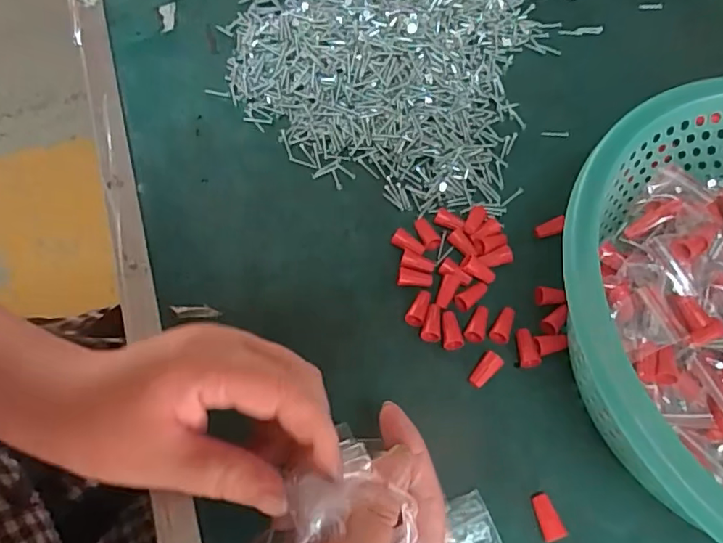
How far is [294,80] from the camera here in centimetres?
41.7

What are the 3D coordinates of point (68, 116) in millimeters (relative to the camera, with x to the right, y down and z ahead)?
(-758, -401, 1438)

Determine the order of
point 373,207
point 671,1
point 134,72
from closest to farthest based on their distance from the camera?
point 373,207, point 134,72, point 671,1

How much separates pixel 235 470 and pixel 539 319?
21.0 cm

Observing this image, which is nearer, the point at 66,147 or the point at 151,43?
the point at 151,43

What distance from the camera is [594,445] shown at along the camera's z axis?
0.309 metres

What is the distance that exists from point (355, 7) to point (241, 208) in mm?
191

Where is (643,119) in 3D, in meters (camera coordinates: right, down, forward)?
(0.155, -0.083, 0.288)

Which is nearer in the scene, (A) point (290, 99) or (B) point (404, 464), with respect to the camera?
(B) point (404, 464)

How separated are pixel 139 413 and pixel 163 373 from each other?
1.8 centimetres

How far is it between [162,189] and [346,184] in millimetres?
130

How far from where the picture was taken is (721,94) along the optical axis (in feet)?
0.988

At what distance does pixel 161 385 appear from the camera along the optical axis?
21.8 centimetres

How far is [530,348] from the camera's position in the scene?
324 mm

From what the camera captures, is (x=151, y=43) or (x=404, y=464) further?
(x=151, y=43)

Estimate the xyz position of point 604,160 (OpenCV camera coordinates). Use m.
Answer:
(0.126, -0.057, 0.274)

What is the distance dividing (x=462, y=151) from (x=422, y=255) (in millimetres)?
93

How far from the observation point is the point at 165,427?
217mm

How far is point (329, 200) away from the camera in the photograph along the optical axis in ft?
1.263

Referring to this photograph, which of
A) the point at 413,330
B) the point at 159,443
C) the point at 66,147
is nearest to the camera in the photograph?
the point at 159,443

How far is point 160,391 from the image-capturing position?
217 mm

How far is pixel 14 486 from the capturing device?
28.3 cm

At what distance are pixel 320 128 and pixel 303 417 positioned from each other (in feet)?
0.808
